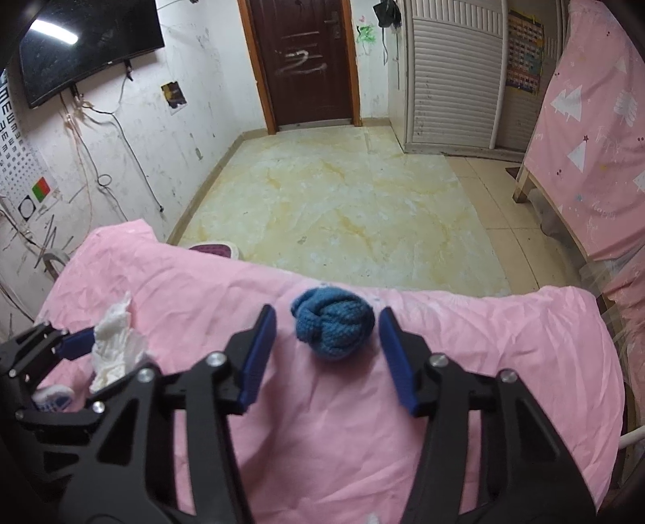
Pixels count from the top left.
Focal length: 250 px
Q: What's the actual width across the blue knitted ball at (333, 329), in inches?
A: approx. 1.5 inches
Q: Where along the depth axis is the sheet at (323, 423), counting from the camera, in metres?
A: approx. 0.094 metres
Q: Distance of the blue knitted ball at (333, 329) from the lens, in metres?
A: approx. 0.102 metres
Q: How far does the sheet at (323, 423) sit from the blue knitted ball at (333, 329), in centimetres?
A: approx. 4.6 centimetres
